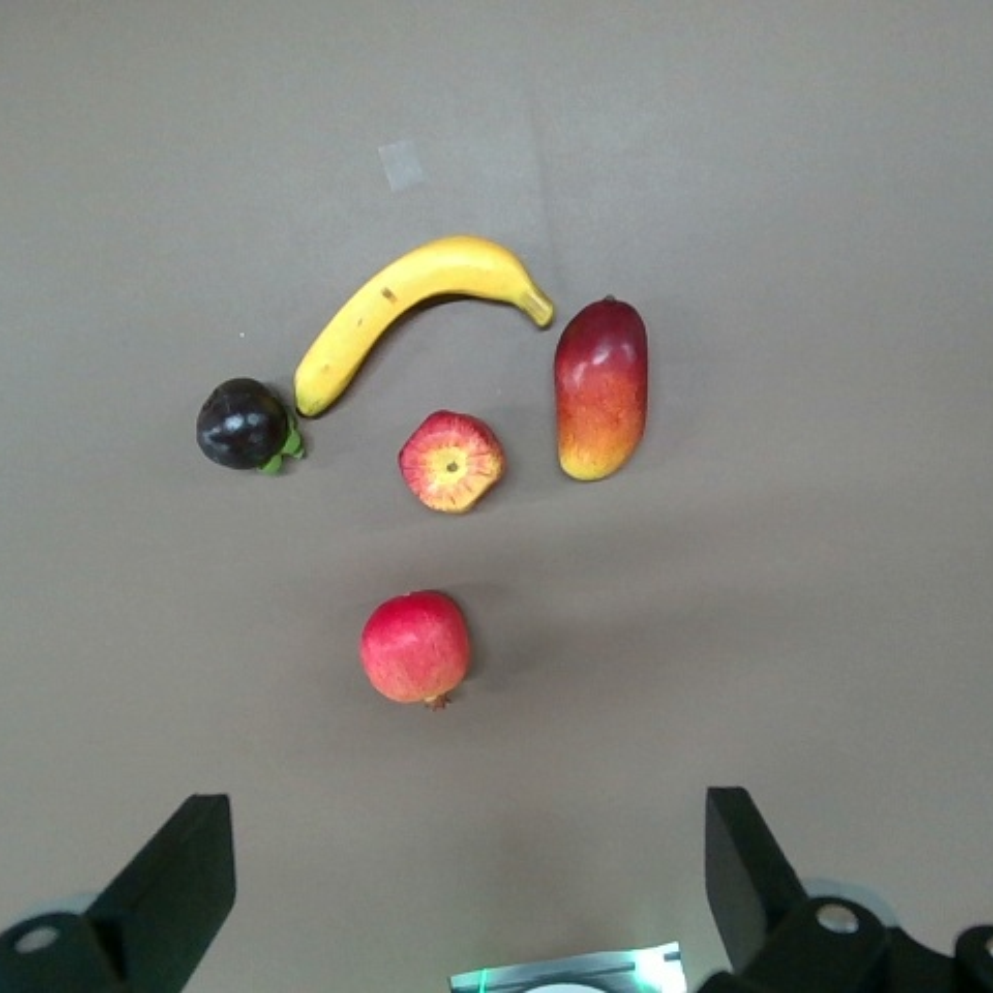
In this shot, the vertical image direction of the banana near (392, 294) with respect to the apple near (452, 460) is up.
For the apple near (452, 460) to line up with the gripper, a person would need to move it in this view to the right.
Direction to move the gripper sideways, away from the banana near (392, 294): right.
